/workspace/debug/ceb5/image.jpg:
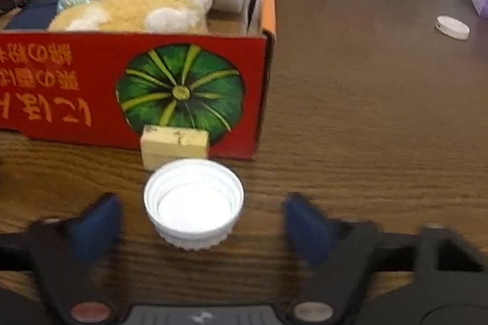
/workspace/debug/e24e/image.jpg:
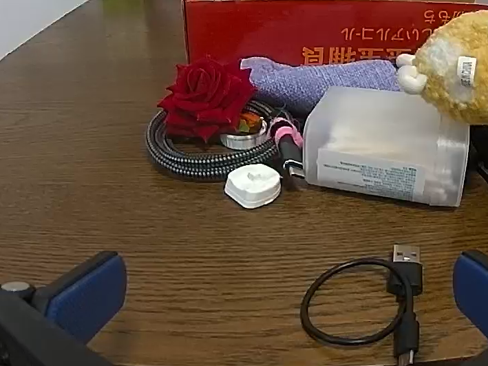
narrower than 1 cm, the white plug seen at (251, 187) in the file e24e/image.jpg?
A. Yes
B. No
B
